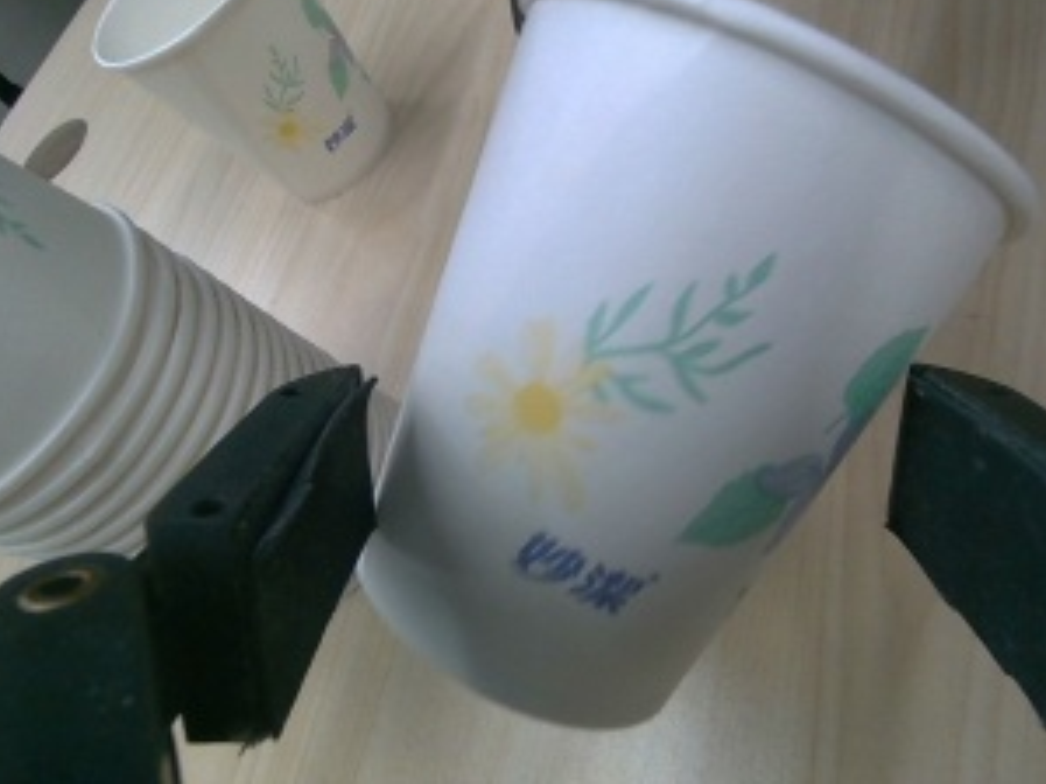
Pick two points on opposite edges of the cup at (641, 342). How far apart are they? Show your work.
Real size ≈ 5.4 cm
Opposite edges: (464, 208), (823, 481)
Size in pixels = √((823 − 464)² + (481 − 208)²) = 451 px
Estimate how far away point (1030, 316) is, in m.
0.169
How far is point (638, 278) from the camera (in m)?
0.071
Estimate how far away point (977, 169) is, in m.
0.069
